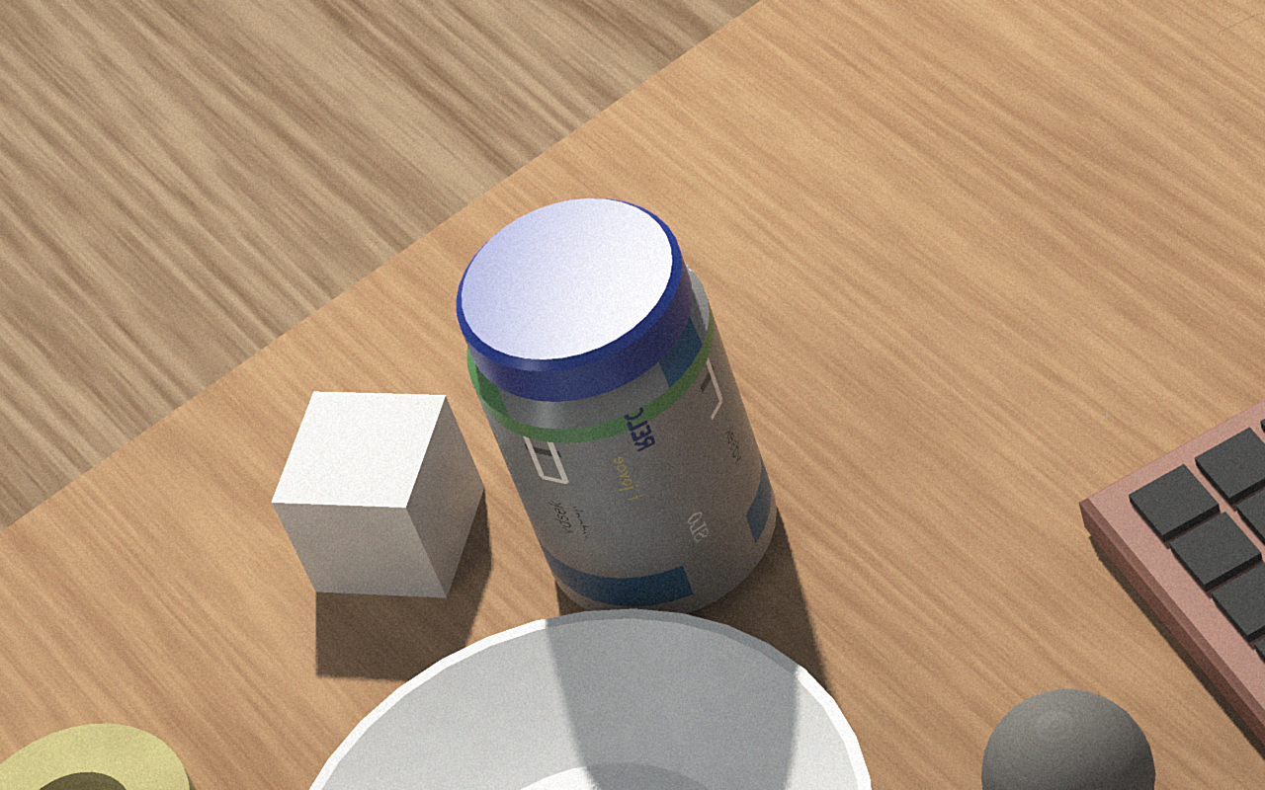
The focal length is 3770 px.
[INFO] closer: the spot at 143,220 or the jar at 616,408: jar at 616,408
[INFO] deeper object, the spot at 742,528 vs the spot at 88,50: spot at 88,50
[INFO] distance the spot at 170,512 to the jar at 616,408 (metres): 0.180
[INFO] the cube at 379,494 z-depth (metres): 0.956
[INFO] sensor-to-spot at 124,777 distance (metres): 0.939
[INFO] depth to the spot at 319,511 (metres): 0.961
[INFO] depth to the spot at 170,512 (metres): 1.022
